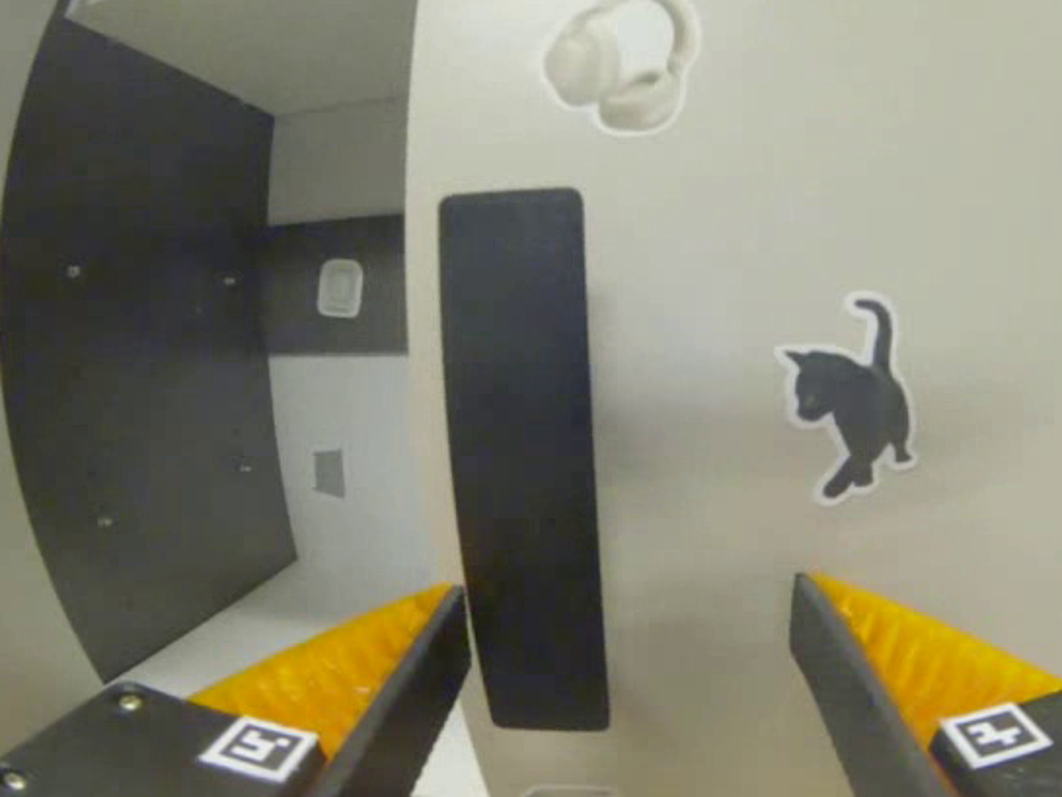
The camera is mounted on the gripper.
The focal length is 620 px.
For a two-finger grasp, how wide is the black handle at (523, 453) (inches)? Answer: 1.2 in
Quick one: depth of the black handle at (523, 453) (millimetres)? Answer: 131 mm
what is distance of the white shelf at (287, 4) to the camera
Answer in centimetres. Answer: 29.4 cm
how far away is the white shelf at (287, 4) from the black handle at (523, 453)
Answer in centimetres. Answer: 35.5 cm
